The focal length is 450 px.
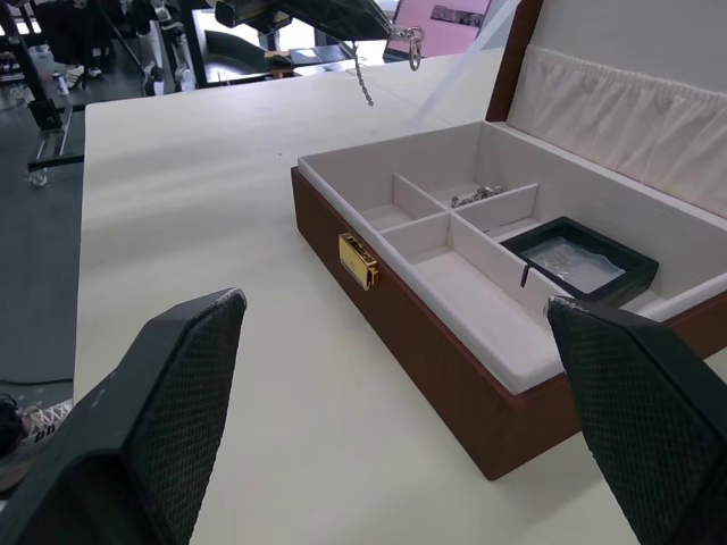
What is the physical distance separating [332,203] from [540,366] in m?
0.15

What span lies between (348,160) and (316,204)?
5.9 cm

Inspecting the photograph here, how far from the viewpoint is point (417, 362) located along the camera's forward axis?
0.21 metres

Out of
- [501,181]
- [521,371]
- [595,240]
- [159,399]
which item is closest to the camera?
[159,399]

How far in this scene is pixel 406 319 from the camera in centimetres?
20.8

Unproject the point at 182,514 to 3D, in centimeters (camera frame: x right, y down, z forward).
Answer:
(-2.8, 3.7, 6.8)

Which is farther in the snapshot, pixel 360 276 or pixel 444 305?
pixel 360 276

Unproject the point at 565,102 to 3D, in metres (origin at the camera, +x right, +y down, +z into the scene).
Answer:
(0.147, -0.124, 0.315)

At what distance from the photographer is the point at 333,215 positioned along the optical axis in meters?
0.26

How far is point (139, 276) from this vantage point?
0.971ft

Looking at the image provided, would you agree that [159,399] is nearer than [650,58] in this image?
Yes

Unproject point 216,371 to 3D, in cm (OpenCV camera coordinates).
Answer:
(-2.7, 1.8, 8.3)

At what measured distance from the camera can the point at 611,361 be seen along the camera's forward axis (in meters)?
0.08

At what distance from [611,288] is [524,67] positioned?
0.661ft

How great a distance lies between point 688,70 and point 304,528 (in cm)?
30.6

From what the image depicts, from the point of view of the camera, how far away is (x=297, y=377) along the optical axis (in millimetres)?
224

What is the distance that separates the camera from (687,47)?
0.24 metres

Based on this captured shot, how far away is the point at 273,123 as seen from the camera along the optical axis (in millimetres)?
531

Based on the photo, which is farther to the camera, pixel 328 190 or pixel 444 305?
pixel 328 190

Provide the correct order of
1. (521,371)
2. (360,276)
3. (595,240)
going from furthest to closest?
(595,240), (360,276), (521,371)

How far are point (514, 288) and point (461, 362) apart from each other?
0.325 feet

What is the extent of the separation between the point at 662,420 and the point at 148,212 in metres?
0.38

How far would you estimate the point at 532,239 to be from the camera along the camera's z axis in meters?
0.28
